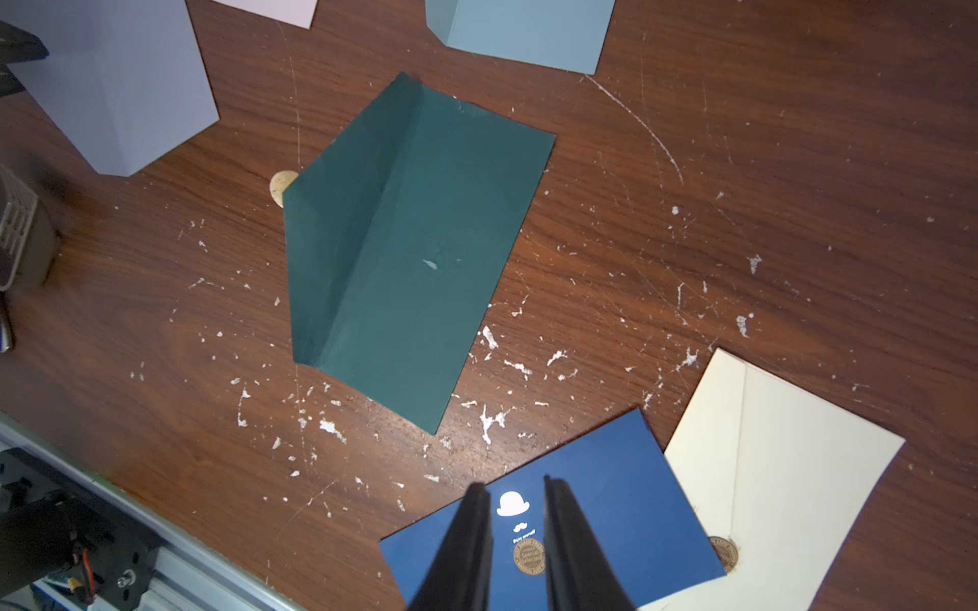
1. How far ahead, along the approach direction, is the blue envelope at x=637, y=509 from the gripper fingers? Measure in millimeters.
87 mm
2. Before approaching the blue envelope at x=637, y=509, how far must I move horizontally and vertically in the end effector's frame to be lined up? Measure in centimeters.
Right 9.2 cm, down 13.0 cm
